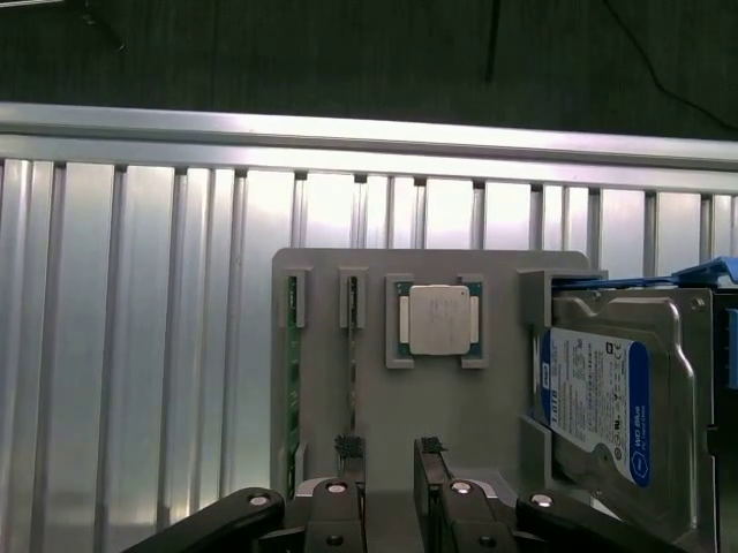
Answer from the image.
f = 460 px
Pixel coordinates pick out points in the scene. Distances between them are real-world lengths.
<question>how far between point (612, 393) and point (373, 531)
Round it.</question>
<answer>Estimated: 18 cm.</answer>
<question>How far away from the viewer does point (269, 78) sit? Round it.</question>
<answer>Estimated at 115 cm.</answer>
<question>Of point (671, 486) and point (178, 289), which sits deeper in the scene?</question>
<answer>My answer is point (178, 289).</answer>
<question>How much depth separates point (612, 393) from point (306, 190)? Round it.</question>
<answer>10 cm behind.</answer>
